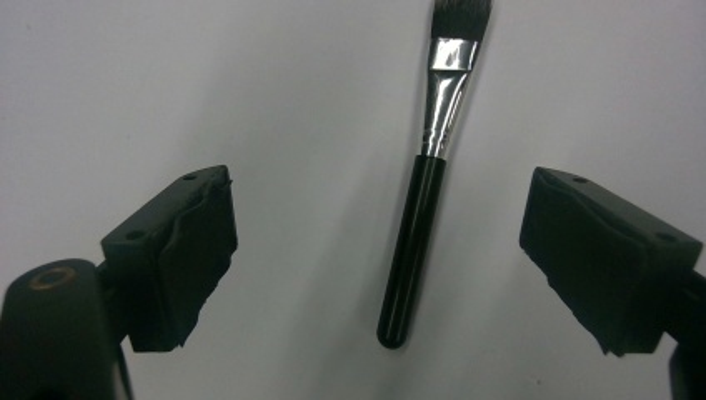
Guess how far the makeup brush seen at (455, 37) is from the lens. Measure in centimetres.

Approximately 13.8 cm

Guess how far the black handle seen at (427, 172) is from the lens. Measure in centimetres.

Approximately 13.9 cm

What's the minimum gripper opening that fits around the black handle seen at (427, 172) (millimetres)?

Approximately 12 mm

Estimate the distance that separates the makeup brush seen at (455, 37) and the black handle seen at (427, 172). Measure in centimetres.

Approximately 5.3 cm

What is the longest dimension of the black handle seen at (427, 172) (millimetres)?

Approximately 77 mm

